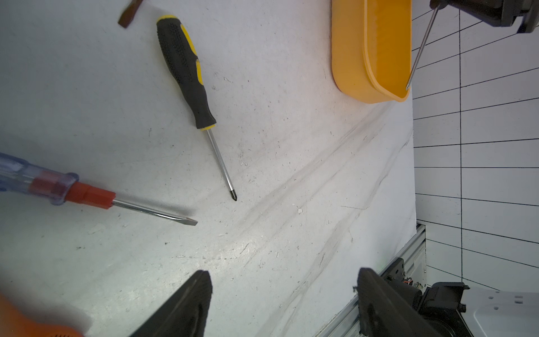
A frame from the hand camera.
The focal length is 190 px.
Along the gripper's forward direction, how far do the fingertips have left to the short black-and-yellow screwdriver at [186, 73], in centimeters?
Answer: approx. 10.7 centimeters
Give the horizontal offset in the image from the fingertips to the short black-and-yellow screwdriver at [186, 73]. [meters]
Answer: 0.073 meters left
